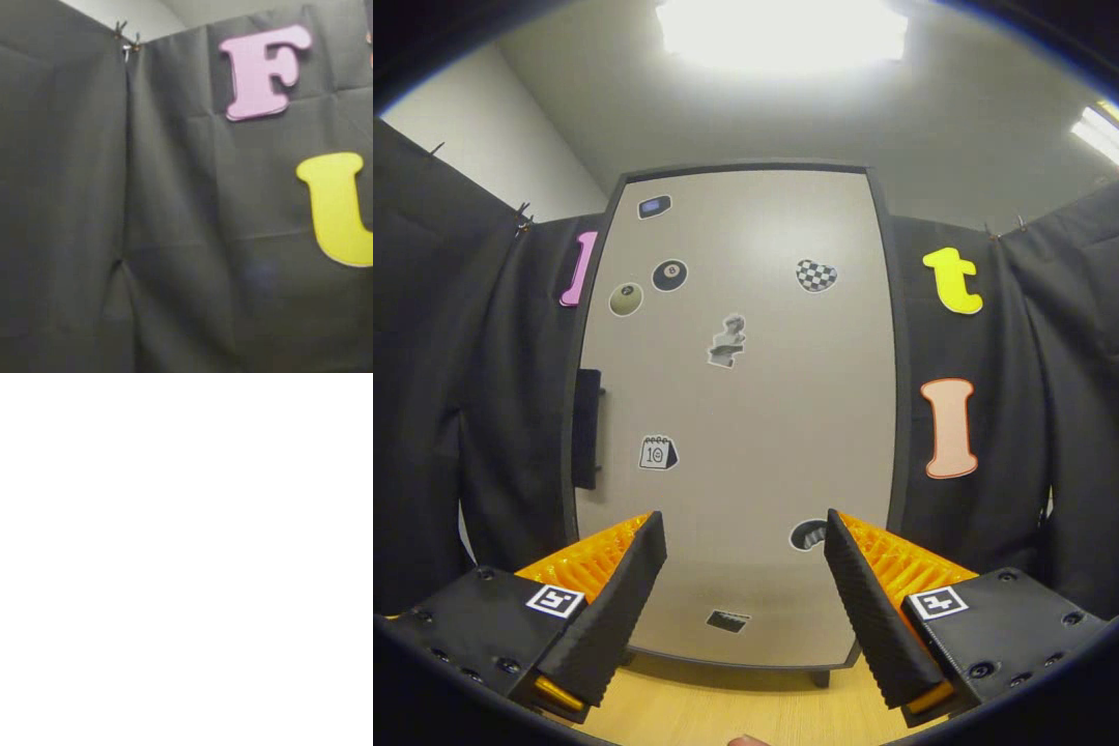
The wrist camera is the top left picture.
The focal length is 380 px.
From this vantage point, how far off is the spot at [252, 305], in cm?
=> 95.3 centimeters
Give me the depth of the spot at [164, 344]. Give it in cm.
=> 103.9 centimeters
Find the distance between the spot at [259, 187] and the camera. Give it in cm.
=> 104.4 centimeters
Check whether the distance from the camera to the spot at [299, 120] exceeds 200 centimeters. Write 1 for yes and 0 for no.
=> 0
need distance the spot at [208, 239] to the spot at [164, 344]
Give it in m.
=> 0.390 meters
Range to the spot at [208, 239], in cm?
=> 107.2 centimeters
